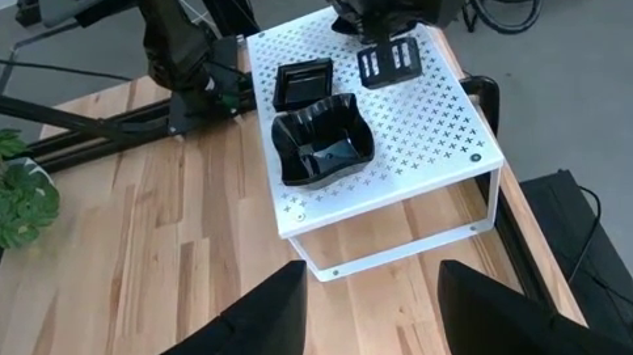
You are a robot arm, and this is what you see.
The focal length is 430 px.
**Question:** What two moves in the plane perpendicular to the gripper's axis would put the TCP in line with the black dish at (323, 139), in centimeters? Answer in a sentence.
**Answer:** Move the gripper 2.7 cm left and 3.6 cm down.

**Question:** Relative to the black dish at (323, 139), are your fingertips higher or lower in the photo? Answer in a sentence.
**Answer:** In the photo, the fingertips appear lower than the black dish at (323, 139).

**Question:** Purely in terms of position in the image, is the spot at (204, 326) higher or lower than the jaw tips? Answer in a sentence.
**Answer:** The spot at (204, 326) is lower in the image.

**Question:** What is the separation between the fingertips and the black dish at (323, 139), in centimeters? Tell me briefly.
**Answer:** 33.3 cm, roughly.

